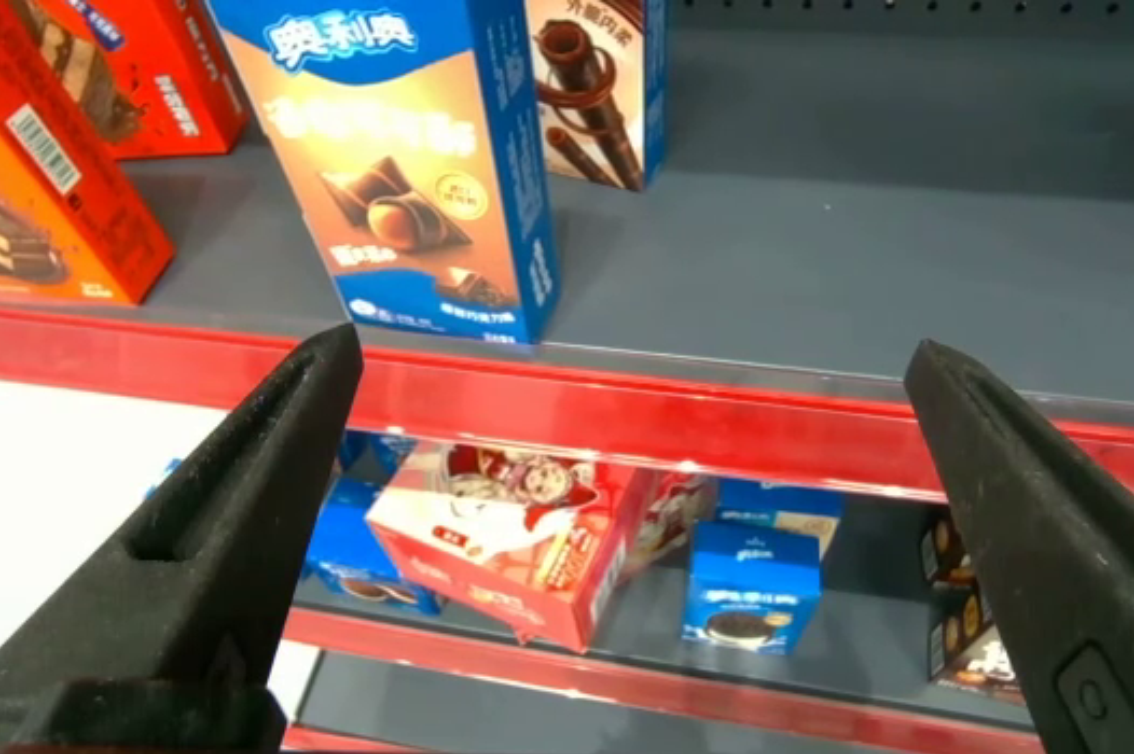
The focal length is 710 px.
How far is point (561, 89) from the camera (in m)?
0.318
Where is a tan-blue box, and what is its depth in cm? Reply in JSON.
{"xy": [417, 160], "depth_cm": 22.4}
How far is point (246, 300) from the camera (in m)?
0.322
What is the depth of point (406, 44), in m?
0.193
